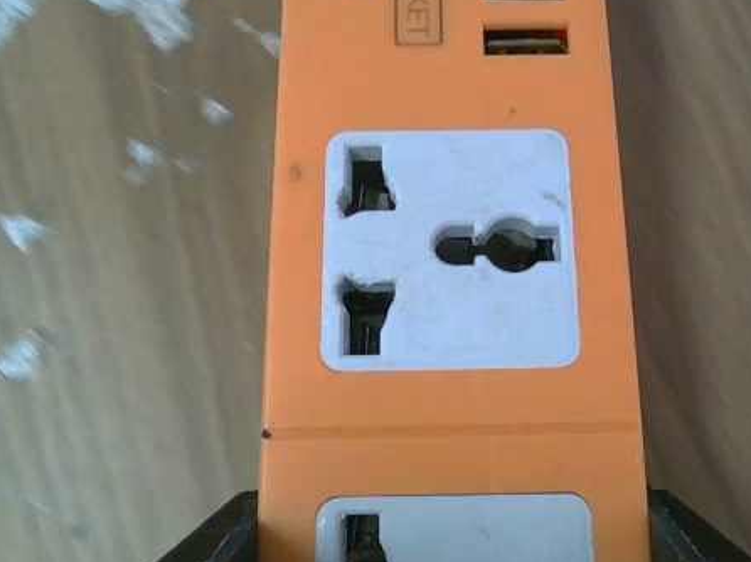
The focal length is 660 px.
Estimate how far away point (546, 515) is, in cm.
8.0
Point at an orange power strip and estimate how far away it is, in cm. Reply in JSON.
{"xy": [455, 507], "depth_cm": 8.0}
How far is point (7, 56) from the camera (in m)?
0.13
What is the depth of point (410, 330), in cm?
8.5
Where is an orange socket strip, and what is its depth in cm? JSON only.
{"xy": [458, 19], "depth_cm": 9.5}
